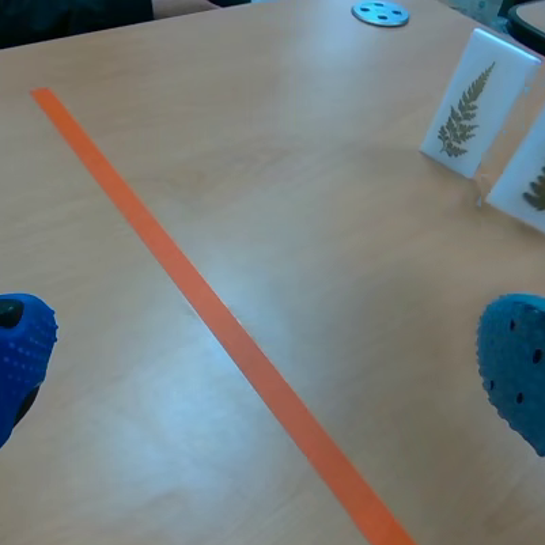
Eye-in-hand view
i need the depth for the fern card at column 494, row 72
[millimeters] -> 426 millimeters
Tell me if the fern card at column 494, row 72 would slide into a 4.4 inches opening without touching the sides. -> Yes
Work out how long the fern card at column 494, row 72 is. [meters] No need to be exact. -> 0.11 meters
